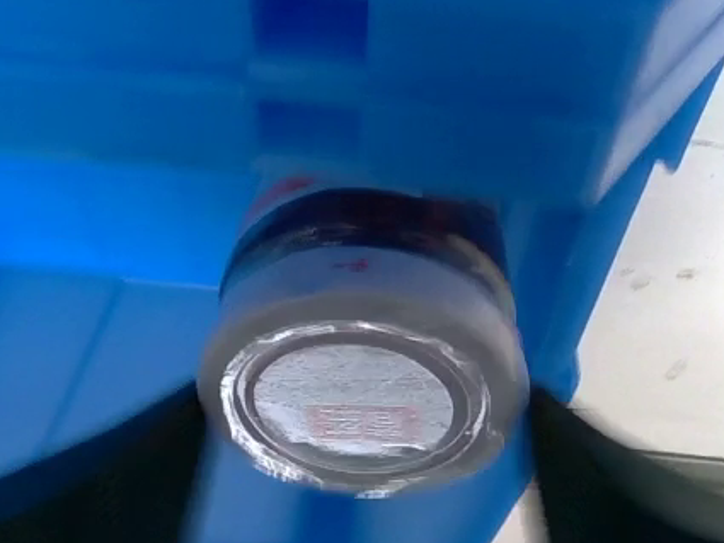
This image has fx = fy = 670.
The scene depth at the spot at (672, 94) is 9.5 cm.
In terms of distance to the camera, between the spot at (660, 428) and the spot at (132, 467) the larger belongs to the spot at (660, 428).
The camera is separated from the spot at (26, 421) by 20.2 cm.
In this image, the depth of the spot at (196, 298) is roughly 24.2 cm.
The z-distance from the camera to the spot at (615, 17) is 6.8 cm.
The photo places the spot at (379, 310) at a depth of 10.9 cm.
